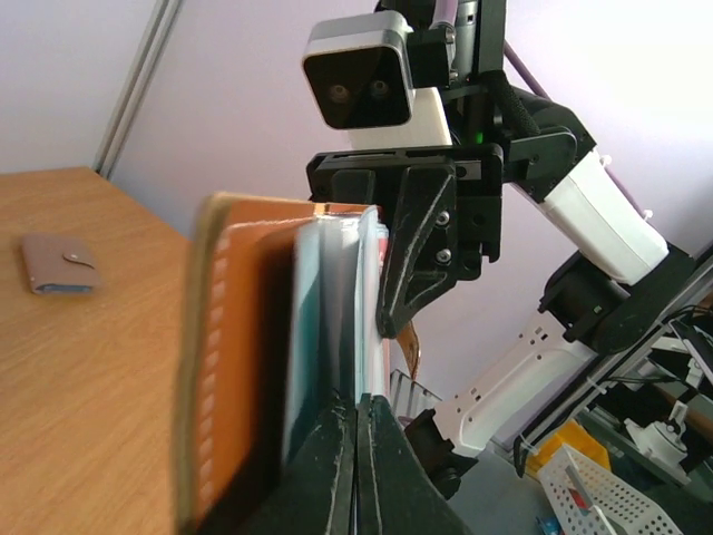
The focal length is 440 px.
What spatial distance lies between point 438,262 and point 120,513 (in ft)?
1.30

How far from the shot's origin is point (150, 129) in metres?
0.85

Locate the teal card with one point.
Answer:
(301, 334)

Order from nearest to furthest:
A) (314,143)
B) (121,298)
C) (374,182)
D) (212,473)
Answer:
(212,473), (374,182), (121,298), (314,143)

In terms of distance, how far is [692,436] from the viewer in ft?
4.01

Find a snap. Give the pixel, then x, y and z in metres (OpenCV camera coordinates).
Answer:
(74, 259), at (-0.388, -0.007, 0.601)

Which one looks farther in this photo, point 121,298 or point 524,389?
point 121,298

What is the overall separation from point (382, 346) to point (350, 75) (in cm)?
11.3

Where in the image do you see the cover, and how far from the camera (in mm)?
[223,357], 73 mm

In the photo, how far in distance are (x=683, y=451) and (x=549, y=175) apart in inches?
53.74

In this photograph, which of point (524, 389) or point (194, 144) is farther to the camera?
point (194, 144)

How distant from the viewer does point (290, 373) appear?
9.1 cm

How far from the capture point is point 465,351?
33.64 inches

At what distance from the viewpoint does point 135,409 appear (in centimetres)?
49.5

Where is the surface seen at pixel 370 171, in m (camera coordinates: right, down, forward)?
(0.008, -0.044, 0.208)

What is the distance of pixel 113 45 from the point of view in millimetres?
732

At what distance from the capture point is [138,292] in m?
0.65

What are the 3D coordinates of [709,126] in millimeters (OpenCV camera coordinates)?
(539, -208, 654)

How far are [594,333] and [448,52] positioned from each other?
364mm

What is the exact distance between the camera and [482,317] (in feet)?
2.71
